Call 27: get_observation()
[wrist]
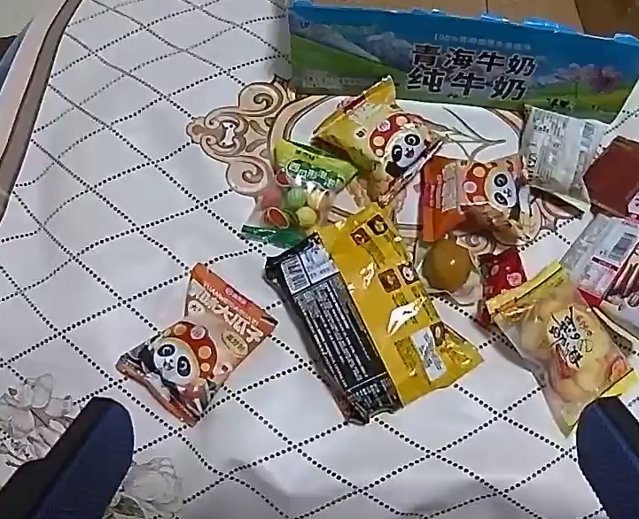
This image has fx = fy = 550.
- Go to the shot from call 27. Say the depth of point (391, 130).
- About 407 millimeters
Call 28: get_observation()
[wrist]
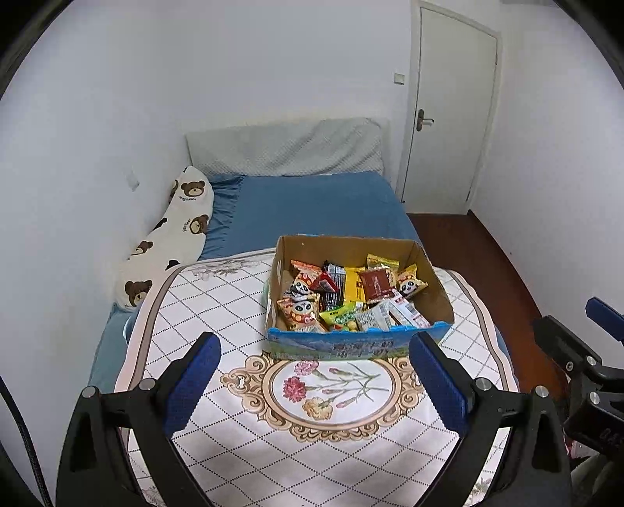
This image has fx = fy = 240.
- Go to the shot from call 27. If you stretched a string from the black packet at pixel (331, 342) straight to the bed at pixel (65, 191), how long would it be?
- About 248 millimeters
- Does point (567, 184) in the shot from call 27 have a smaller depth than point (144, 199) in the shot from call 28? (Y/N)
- Y
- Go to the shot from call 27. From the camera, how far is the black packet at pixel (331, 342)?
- About 365 millimeters
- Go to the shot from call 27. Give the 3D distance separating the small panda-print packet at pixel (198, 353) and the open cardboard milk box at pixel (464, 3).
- About 434 millimeters
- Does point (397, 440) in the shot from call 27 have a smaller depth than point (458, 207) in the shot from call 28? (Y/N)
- Y
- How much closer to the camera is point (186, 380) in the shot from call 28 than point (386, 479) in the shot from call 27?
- 261 millimeters
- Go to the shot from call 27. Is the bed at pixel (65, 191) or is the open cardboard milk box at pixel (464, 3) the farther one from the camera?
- The open cardboard milk box
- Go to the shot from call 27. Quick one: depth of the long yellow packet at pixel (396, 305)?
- About 370 millimeters
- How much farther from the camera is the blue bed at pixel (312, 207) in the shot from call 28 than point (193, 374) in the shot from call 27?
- 1003 millimeters
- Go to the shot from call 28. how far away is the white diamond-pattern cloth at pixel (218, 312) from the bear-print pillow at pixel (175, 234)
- About 879 millimeters
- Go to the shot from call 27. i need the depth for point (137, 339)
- About 382 millimeters
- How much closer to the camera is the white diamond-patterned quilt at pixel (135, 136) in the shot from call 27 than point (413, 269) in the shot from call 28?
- 101 millimeters
